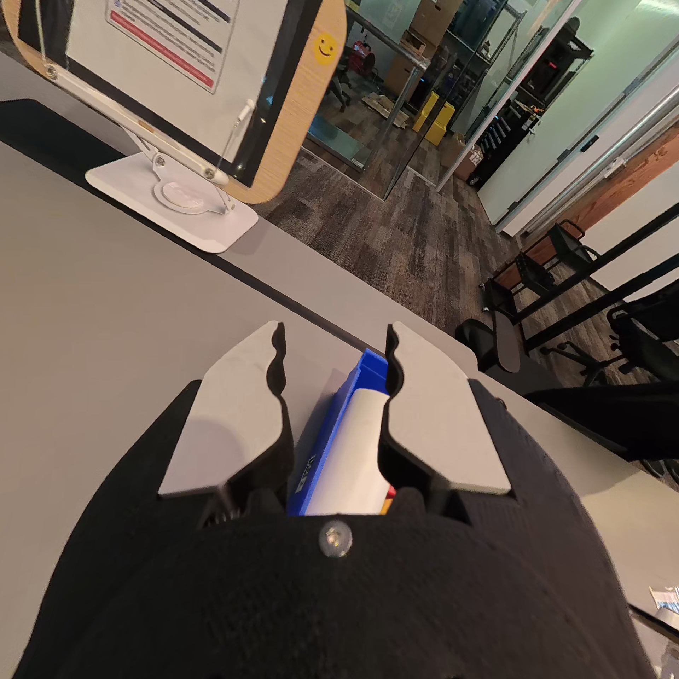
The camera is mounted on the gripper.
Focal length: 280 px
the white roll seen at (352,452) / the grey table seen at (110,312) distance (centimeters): 33.0
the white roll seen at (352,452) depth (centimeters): 27.5
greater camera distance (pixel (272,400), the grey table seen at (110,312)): grey table seen at (110,312)
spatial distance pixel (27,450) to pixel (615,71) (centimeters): 488.4
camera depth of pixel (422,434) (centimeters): 7.4
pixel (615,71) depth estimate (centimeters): 285.7
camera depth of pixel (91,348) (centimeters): 31.6
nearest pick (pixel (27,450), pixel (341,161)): pixel (27,450)
